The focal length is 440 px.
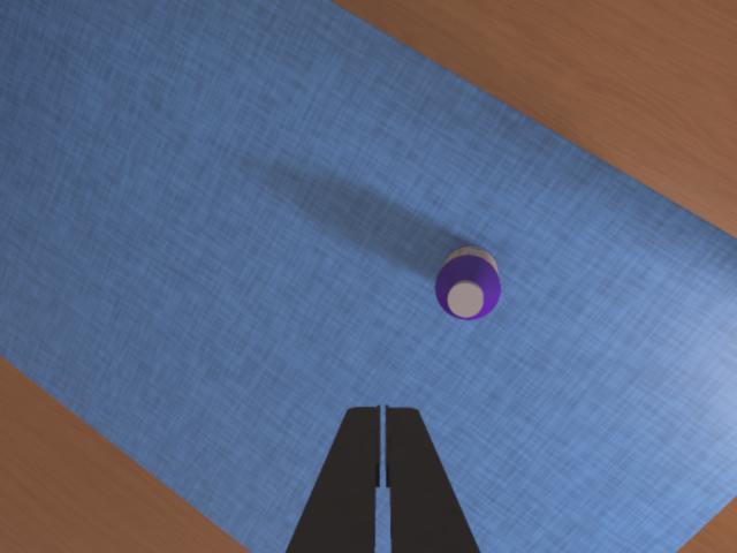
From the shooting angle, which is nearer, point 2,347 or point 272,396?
point 272,396

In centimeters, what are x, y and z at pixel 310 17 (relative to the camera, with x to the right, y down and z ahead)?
(-7.1, -31.3, 53.8)

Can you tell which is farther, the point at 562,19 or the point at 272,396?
the point at 562,19

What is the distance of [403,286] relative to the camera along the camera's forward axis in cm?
56.4

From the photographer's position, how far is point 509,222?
0.520 metres

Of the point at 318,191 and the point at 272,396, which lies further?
the point at 272,396

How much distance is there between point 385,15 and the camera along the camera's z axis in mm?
1229

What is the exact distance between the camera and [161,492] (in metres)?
1.716

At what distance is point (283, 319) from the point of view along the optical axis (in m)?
0.614

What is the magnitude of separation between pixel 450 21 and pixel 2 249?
1.138 metres

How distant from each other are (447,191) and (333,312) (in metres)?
0.216

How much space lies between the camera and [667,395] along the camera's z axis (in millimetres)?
509

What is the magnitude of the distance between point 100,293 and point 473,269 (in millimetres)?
581

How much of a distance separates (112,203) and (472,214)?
0.517m

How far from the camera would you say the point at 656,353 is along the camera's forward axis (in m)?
0.504

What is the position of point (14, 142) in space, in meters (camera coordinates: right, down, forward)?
(-0.541, -0.205, 0.678)

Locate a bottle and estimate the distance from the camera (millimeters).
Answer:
(469, 277), 400 millimeters

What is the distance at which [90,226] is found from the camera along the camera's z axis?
669mm
